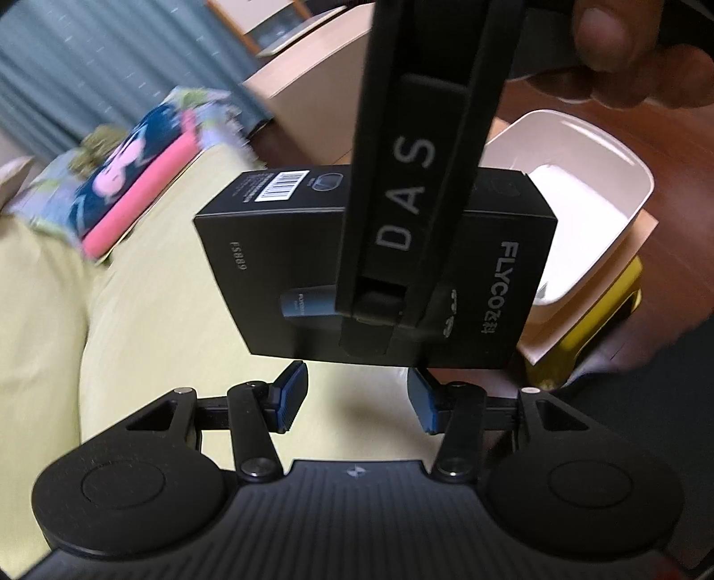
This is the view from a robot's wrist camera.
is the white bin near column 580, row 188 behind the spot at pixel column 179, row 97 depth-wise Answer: no
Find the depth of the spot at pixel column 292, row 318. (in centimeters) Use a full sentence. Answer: Seen from the camera, the spot at pixel column 292, row 318 lies at a depth of 13 cm.
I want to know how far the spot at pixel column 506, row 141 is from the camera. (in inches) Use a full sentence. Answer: In camera coordinates, the spot at pixel column 506, row 141 has a depth of 18 in.
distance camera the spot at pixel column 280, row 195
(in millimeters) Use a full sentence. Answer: The spot at pixel column 280, row 195 lies at roughly 113 mm from the camera.
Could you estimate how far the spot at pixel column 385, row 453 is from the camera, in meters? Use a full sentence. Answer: Relative to the camera, the spot at pixel column 385, row 453 sits at a depth of 0.25 m.
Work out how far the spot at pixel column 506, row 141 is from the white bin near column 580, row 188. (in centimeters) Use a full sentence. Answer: Measured in 3D, the distance from the spot at pixel column 506, row 141 to the white bin near column 580, row 188 is 15 cm.
